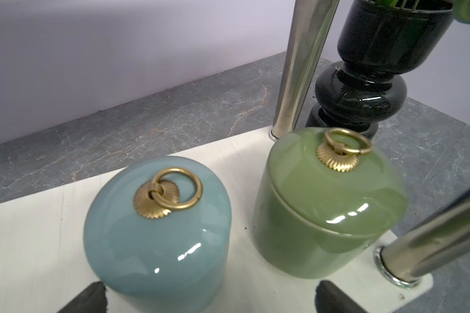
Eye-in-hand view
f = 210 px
I'm about to grab the green canister at pixel (324, 212). How wide is it?
A. 207 millimeters
B. 46 millimeters
C. 98 millimeters
D. 22 millimeters
C
What's the depth to the blue-grey canister at pixel (156, 245)?
A. 92 millimeters
B. 148 millimeters
C. 238 millimeters
D. 57 millimeters
A
quick check: the green canister at pixel (324, 212) or the chrome post closer to cam?
A. the chrome post
B. the green canister
B
What distance separates the chrome post at pixel (304, 60) from the green canister at pixel (324, 212)?
A. 147 millimeters
B. 89 millimeters
A
